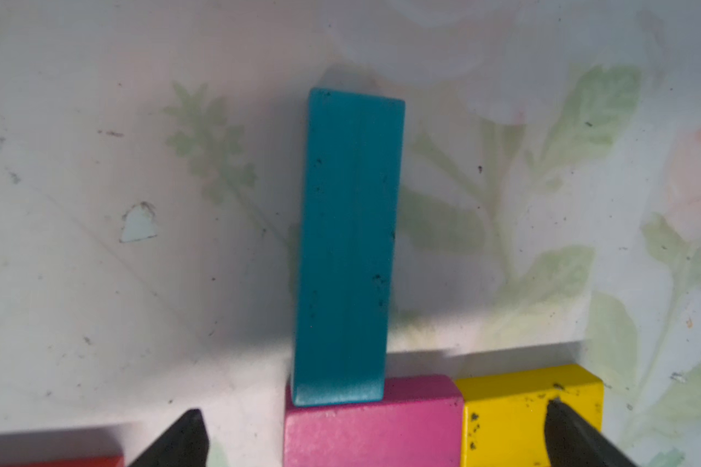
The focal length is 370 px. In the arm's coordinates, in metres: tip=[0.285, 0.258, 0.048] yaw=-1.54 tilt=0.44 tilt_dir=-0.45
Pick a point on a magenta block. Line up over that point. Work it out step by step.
Magenta block: at (371, 438)
Spot straight below the gripper: (351, 373)
Offset right in the image ≈ 0.007 m
Offset up in the image ≈ -0.022 m
Image right, in the arm's axes = (cos(yaw), sin(yaw)) = (cos(-1.54), sin(-1.54)) = (0.031, -1.000)
Image up, in the arm's axes = (-sin(yaw), cos(yaw)) = (1.000, 0.031)
Move = offset right × image right + offset up × image up = 0.007 × (0.031, -1.000) + (-0.022) × (1.000, 0.031) = (-0.022, -0.008) m
Goal = tip + move = (0.285, 0.258) + (-0.022, -0.008) = (0.263, 0.250) m
Distance to move = √((-0.022)² + (-0.008)²) = 0.023 m
Lined up to begin with (within 0.02 m)? 0.023 ≥ 0.02, so no
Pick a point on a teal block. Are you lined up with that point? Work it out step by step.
Teal block: at (347, 239)
Spot straight below the gripper: (351, 373)
Offset right in the image ≈ -0.001 m
Offset up in the image ≈ 0.039 m
Image right, in the arm's axes = (cos(yaw), sin(yaw)) = (cos(-1.54), sin(-1.54)) = (0.031, -1.000)
Image up, in the arm's axes = (-sin(yaw), cos(yaw)) = (1.000, 0.031)
Move = offset right × image right + offset up × image up = -0.001 × (0.031, -1.000) + 0.039 × (1.000, 0.031) = (0.039, 0.002) m
Goal = tip + move = (0.285, 0.258) + (0.039, 0.002) = (0.324, 0.260) m
Distance to move = √(0.039² + 0.002²) = 0.039 m
Lined up (within 0.02 m)? 0.039 ≥ 0.02, so no
